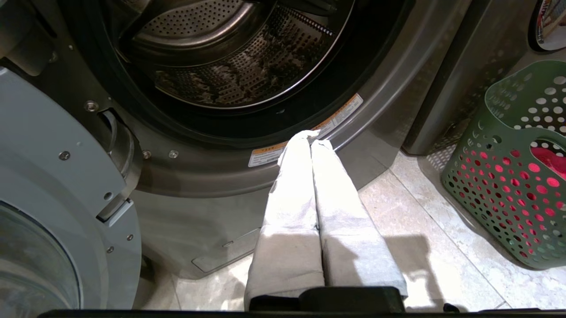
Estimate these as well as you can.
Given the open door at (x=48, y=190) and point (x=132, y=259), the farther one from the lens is point (x=132, y=259).
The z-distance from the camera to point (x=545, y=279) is 673 millimetres.
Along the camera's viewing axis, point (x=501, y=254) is 707 millimetres out.
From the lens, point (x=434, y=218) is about 763 millimetres away.
